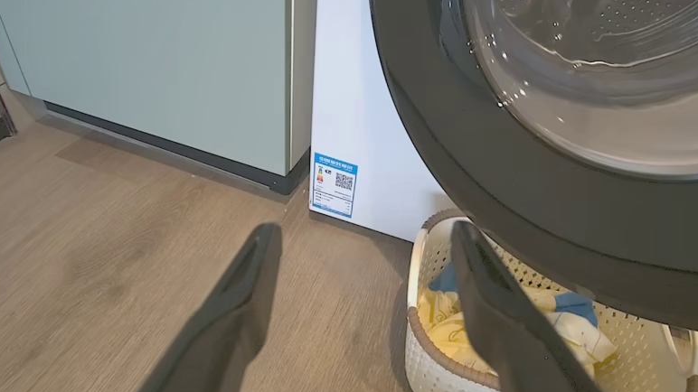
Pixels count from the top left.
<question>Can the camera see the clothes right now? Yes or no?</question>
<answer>yes</answer>
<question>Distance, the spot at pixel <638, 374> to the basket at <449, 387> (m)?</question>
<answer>0.226</answer>
